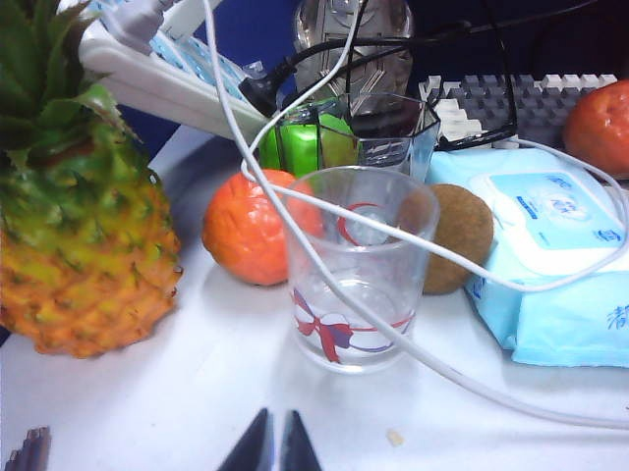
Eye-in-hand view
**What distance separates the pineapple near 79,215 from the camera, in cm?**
Estimated at 20.6 centimetres.

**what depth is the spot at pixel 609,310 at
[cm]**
That's 23.5 centimetres.

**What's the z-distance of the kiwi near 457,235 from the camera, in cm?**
I'd say 26.2 centimetres.

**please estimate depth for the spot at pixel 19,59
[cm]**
17.2 centimetres, roughly.

